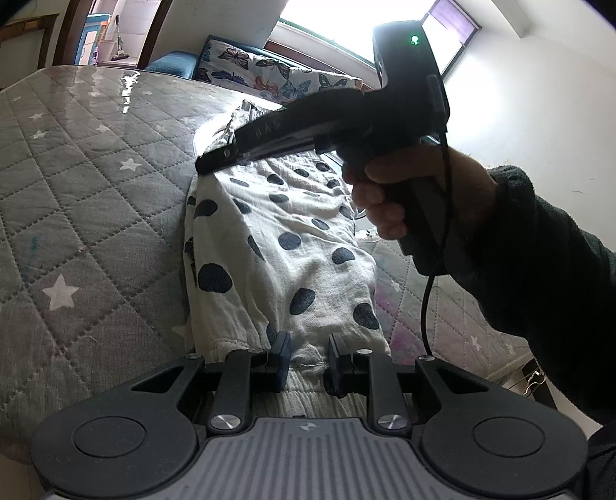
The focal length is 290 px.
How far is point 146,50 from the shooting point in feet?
4.291

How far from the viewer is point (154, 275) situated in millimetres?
169

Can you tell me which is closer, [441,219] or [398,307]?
[441,219]

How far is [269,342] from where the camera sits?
14.5cm

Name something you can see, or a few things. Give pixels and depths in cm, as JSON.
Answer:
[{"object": "dark sleeve", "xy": [539, 250], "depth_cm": 15.6}, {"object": "butterfly cushion", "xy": [277, 77], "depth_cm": 154.4}, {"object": "grey star-quilted mattress", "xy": [77, 200], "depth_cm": 17.0}]

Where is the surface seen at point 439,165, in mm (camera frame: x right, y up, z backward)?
(80, 65, -155)

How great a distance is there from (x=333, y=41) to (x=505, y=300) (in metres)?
2.970

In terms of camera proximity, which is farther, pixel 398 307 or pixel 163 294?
pixel 398 307

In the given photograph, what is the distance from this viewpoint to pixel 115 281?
0.151m

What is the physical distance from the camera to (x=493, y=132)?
1.957 m

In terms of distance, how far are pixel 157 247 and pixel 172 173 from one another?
106 mm

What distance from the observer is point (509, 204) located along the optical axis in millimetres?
158

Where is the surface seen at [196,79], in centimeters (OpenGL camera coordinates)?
(-67.6, 115.3, -134.1)

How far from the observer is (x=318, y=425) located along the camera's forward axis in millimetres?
62

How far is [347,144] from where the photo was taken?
0.164 m

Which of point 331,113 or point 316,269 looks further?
point 316,269

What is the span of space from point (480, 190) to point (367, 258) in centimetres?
11.4

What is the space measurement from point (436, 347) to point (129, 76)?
69.4 cm
